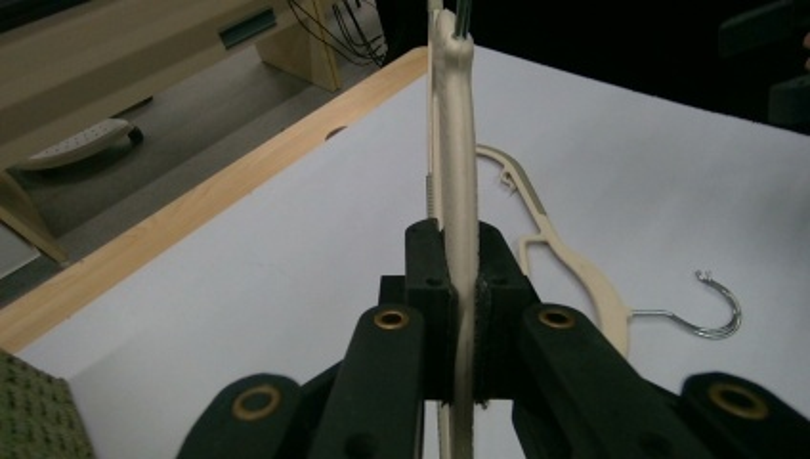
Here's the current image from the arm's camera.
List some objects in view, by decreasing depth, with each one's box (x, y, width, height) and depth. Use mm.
wooden desk: [0, 0, 340, 262], 1103 mm
wooden desk: [0, 48, 810, 411], 389 mm

